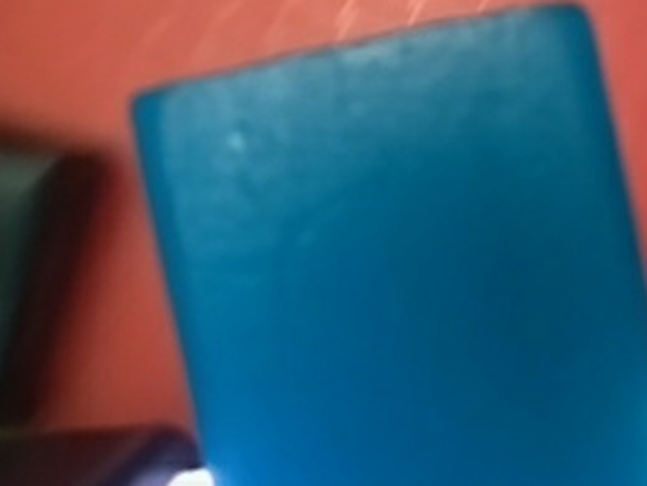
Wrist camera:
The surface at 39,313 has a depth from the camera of 13 centimetres.
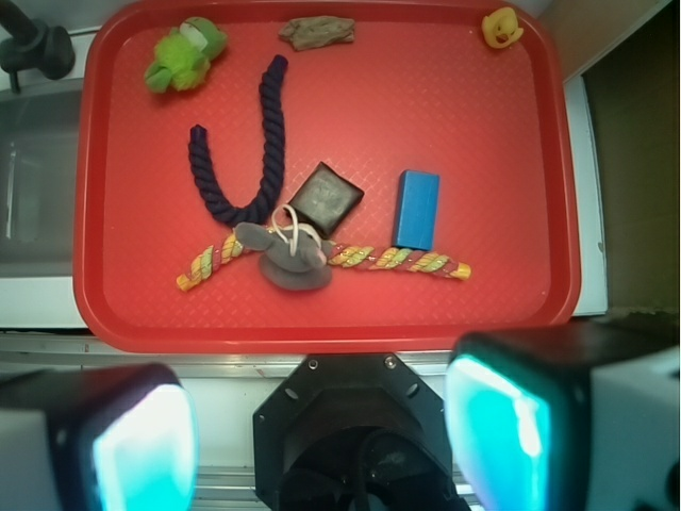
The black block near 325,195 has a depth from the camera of 26 centimetres.
